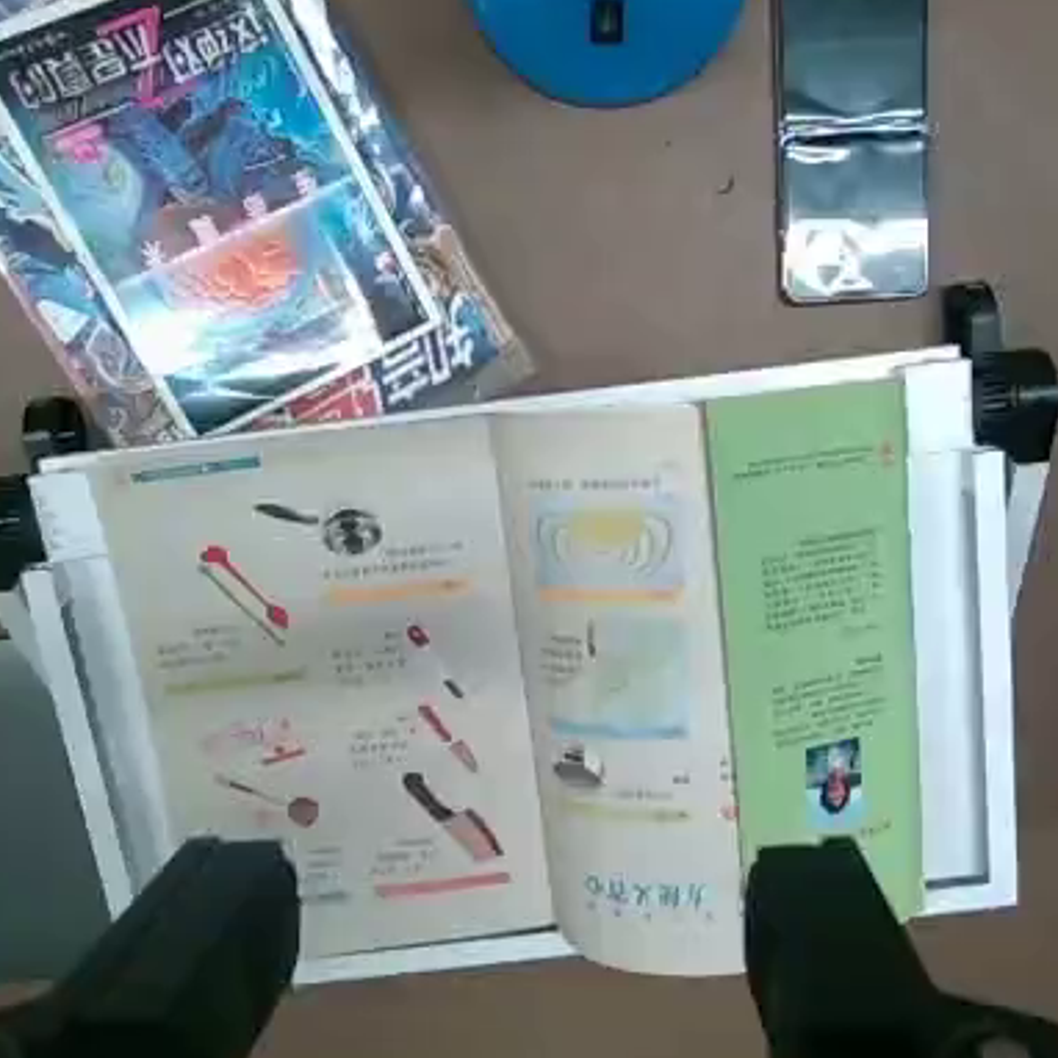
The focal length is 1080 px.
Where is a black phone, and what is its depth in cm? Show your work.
Location: (854, 117)
Edge pixels: (773, 127), (928, 124)
Size in pixels = √((928 − 773)² + (127 − 124)²) = 155 px
True size ≈ 7.7 cm
Depth = focal length × true size ÷ size in pixels = 1080 × 7.7 ÷ 155 = 53.7 cm
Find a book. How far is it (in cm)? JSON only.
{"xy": [530, 657], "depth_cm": 45.4}
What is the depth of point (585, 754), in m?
0.445
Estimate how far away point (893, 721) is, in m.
0.455
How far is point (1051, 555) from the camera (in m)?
0.586
